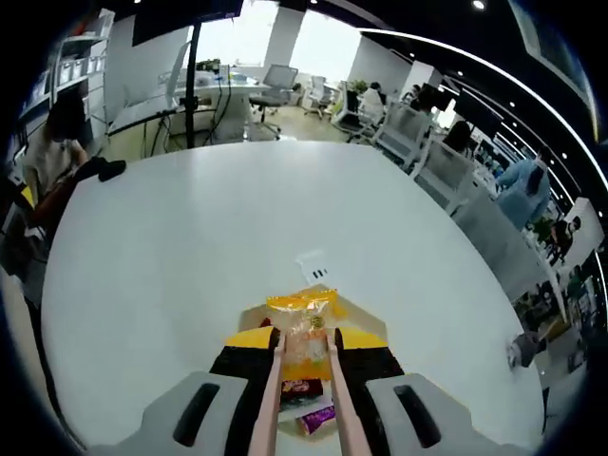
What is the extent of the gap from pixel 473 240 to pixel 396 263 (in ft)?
1.732

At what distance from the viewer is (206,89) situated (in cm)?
129.6

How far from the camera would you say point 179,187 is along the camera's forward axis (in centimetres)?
37.4

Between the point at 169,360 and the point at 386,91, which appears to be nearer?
the point at 169,360

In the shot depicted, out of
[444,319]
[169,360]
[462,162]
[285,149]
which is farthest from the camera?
[462,162]

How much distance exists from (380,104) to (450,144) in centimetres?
187.5

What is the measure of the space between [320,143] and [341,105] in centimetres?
315.1

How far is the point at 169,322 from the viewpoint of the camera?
20.6 cm

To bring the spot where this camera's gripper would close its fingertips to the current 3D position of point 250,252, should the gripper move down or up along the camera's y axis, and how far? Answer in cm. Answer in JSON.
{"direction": "up", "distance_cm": 2.7}

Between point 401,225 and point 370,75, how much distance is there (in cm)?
579.2

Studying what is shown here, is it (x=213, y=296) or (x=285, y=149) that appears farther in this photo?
(x=285, y=149)

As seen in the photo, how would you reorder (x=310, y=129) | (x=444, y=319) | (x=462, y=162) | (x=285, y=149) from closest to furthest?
(x=444, y=319), (x=285, y=149), (x=462, y=162), (x=310, y=129)

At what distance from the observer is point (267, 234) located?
351mm

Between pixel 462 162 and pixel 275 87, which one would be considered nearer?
pixel 462 162

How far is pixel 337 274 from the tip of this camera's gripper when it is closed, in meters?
0.208

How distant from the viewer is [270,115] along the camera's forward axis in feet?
10.259

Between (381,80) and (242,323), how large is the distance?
638.7 cm

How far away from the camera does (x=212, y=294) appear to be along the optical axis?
9.97 inches

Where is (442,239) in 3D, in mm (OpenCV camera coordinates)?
(392, 14, 492)

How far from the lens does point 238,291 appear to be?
0.269 m

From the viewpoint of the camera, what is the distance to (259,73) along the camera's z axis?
3.184m

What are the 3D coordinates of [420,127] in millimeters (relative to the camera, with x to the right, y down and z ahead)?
(999, -952, 1395)

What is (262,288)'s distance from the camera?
0.925 ft

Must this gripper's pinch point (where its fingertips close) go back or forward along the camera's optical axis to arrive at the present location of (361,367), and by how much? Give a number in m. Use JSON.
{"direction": "back", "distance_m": 0.063}

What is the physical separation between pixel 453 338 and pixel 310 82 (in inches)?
186.97

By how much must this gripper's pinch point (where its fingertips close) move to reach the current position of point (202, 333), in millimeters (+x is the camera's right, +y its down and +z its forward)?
(-147, 73, 85)

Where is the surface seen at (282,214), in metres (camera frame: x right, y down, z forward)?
(-0.050, -0.041, 0.395)
